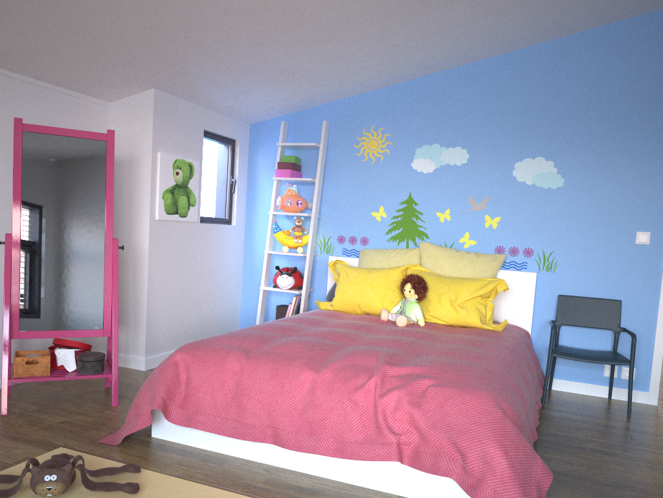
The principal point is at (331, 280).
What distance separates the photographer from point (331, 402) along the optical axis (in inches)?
90.2

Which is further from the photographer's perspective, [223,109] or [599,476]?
[223,109]

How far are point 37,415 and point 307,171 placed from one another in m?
2.68

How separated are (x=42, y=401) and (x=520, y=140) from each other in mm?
3428

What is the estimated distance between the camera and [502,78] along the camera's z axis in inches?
159

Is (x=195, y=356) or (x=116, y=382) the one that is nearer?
(x=195, y=356)

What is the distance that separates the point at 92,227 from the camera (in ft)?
10.3

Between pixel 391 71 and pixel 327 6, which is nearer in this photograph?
pixel 327 6

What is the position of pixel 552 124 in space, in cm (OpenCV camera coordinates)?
(151, -106, 392)

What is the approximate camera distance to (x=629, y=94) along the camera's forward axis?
374 centimetres

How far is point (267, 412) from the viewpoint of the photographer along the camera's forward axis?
238 cm

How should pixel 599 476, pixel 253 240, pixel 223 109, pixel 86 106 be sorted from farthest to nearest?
pixel 253 240, pixel 223 109, pixel 86 106, pixel 599 476

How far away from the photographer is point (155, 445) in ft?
8.44

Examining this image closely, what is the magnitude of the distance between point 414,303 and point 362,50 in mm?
1608

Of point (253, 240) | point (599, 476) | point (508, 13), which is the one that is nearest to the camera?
point (599, 476)

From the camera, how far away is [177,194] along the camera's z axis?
13.0 ft

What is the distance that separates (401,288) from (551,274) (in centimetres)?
115

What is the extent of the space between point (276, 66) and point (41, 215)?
166cm

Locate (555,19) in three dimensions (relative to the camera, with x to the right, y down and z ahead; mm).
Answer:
(1382, -1613, 3541)

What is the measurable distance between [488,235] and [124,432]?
2.76 m

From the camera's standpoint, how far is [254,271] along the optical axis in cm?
486

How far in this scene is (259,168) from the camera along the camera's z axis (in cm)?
479

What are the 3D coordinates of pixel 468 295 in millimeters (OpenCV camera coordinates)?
(841, 91, 3523)
